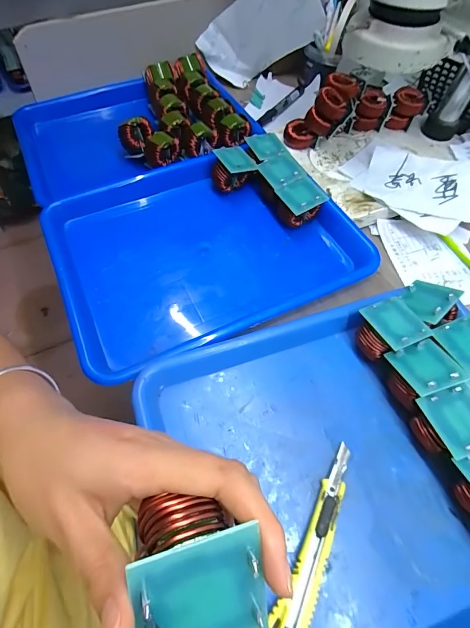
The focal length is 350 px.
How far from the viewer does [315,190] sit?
40.7cm

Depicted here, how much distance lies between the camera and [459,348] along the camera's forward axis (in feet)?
1.07

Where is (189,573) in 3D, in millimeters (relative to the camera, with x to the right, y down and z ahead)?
(-16, 86, 125)

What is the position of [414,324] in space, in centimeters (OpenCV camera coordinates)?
(15.8, 0.6, 32.8)

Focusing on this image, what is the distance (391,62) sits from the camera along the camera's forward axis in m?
0.33

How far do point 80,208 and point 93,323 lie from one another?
0.17 meters

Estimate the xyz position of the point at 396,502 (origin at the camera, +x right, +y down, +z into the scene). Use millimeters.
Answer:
(125, 147, 303)

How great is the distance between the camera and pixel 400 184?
1.495 ft

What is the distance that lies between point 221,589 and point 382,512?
21.2 centimetres

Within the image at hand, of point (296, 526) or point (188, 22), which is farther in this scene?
point (188, 22)

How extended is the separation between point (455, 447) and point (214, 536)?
235 mm

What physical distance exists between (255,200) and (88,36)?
638mm

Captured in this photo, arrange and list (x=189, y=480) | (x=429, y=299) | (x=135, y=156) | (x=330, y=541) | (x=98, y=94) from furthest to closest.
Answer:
(x=98, y=94)
(x=135, y=156)
(x=429, y=299)
(x=330, y=541)
(x=189, y=480)

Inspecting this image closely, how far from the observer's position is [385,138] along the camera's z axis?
1.657 feet

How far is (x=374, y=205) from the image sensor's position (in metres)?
0.44

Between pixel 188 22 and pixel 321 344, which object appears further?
pixel 188 22

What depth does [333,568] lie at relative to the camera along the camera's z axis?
277mm

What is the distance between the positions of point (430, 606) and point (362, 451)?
101mm

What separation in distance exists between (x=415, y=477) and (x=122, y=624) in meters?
0.27

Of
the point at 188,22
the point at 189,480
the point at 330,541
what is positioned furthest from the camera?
the point at 188,22

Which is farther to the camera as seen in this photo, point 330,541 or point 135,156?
point 135,156

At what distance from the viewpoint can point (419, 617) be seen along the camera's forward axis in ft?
0.88

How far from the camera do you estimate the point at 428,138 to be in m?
0.52
